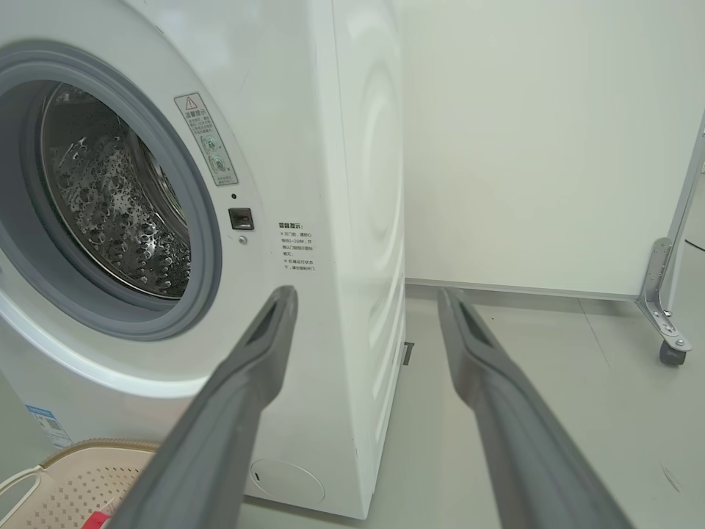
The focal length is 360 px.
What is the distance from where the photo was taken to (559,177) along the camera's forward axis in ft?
2.631

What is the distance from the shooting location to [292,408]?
416 millimetres

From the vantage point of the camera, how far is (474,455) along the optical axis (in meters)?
0.606

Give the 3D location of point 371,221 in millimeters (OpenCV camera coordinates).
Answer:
(22, -54, 441)

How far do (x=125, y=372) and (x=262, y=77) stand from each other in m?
0.441

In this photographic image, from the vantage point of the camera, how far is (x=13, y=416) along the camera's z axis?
2.380 ft

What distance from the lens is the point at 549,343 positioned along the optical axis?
0.868 metres

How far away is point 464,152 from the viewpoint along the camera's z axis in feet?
2.709

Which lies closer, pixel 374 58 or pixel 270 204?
pixel 270 204

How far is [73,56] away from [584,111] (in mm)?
841

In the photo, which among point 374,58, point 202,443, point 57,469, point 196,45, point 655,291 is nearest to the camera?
point 202,443

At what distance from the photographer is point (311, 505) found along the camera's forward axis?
0.507 metres

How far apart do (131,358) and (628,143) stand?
0.986m

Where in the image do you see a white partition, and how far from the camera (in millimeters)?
(544,147), 783 millimeters

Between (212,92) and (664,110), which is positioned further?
(664,110)

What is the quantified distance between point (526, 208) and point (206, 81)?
2.513ft

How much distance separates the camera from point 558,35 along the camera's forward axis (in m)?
0.696

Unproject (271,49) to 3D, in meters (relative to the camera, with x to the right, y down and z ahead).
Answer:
(-0.058, -0.152, 0.262)
